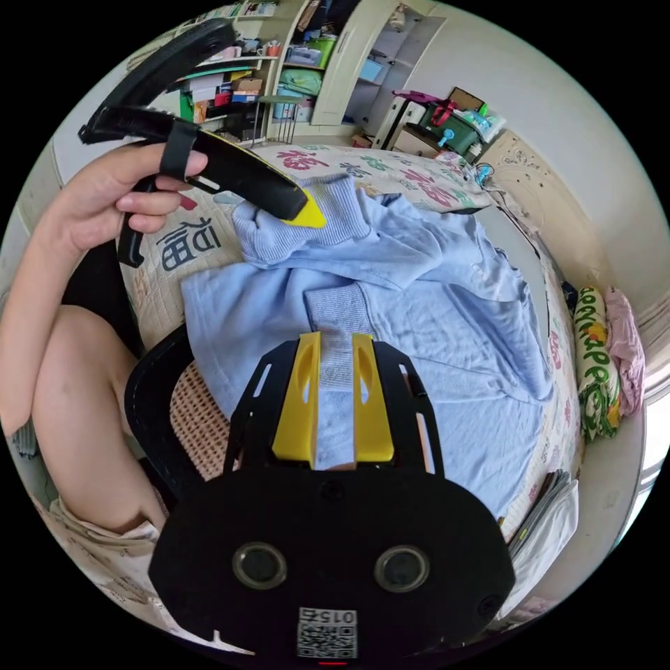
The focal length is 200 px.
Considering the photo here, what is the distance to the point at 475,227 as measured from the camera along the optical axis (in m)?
0.673

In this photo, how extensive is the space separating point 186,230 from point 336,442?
1.819 feet

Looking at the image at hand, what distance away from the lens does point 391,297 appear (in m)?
0.380

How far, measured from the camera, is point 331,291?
34.6cm

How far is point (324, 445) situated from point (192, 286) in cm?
34.3

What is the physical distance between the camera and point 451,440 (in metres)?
0.326

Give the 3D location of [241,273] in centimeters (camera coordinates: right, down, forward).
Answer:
(-16.3, -11.6, 30.7)

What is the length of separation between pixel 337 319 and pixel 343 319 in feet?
0.037

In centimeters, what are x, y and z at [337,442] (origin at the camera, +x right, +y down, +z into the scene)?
(0.3, 15.4, 27.9)

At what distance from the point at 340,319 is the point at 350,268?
4.59 inches

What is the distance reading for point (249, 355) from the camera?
0.926 feet

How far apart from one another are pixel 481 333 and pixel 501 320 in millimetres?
72

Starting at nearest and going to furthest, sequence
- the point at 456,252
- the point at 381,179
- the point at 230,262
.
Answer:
the point at 230,262 → the point at 456,252 → the point at 381,179

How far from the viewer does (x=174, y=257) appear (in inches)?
12.85

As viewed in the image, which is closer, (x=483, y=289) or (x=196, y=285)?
(x=196, y=285)

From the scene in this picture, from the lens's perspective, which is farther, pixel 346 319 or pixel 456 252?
pixel 456 252

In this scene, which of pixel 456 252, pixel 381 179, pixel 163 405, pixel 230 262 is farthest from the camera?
pixel 381 179

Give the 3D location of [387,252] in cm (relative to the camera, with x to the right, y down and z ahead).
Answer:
(12.1, -20.7, 42.5)

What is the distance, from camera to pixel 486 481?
12.50 inches

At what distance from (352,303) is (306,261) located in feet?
0.379

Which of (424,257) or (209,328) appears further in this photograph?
(424,257)

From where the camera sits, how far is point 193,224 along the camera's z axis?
358 millimetres

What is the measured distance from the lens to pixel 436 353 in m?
0.367
